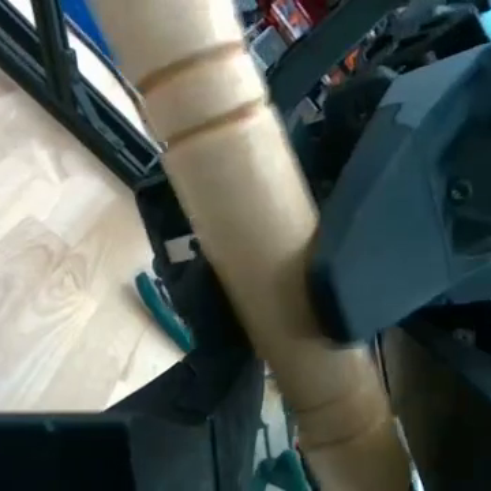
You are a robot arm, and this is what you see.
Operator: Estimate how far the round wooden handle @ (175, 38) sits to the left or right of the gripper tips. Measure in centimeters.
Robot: 2.3 left
